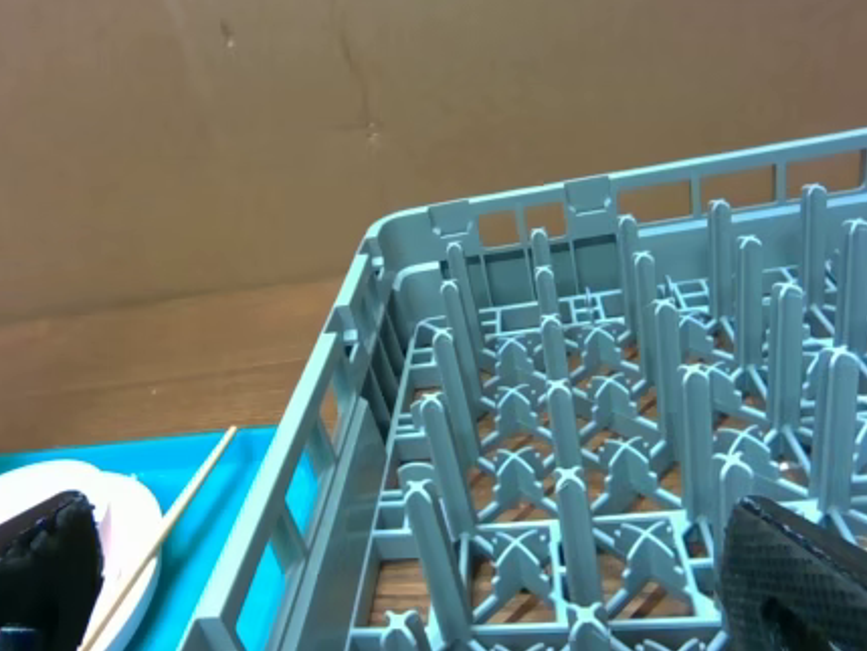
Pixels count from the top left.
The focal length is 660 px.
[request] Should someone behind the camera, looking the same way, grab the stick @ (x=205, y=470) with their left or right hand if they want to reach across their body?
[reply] Right
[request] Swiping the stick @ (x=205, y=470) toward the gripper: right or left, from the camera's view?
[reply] Right
